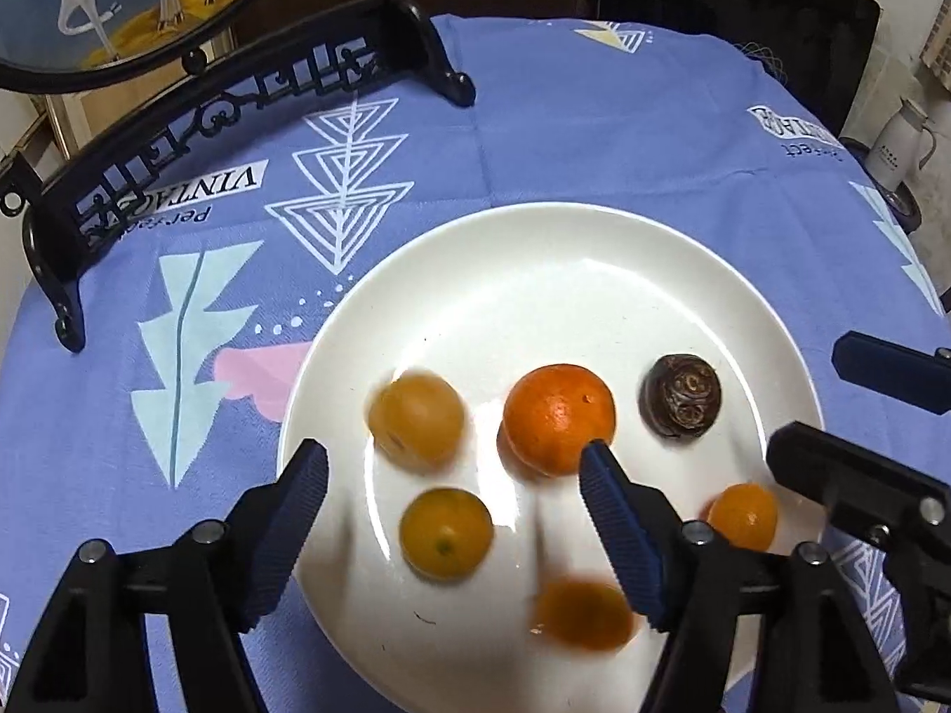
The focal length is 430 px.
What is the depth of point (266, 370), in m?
0.218
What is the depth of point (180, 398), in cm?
21.3
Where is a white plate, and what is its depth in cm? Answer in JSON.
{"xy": [495, 295], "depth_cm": 22.0}
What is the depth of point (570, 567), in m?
0.162
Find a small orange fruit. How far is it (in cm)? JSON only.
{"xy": [557, 406], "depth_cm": 15.5}
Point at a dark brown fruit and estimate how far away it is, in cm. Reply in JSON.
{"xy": [682, 396], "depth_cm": 17.2}
